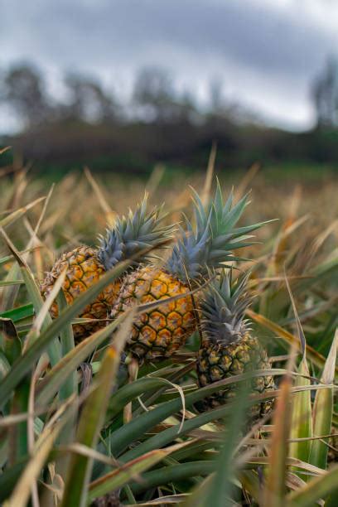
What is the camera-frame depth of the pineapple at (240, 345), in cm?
92.7
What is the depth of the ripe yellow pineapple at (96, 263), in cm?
102.1
